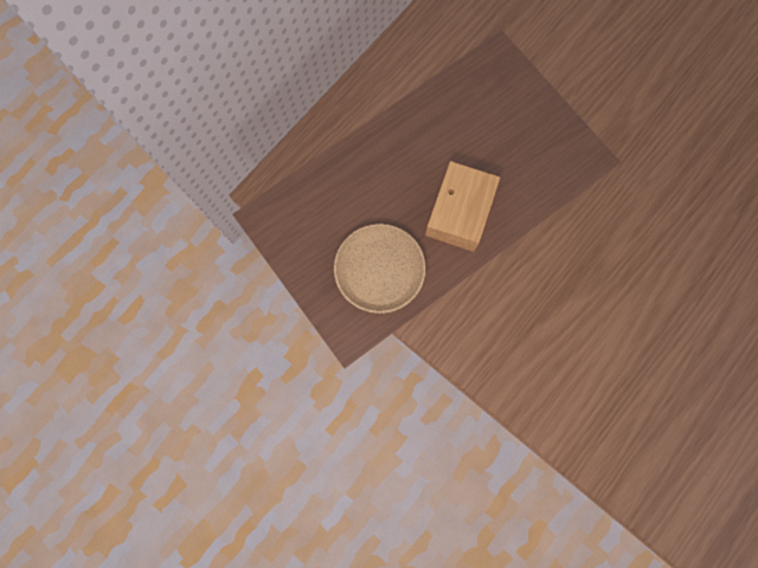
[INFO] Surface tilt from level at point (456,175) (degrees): 0
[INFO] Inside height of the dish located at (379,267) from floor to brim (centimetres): 2.0
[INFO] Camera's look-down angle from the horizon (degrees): 78
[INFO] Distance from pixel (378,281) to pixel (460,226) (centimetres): 12.1
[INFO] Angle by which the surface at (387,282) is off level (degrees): 0
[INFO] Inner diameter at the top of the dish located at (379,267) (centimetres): 10.7
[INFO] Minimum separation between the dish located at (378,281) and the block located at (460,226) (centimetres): 2.0
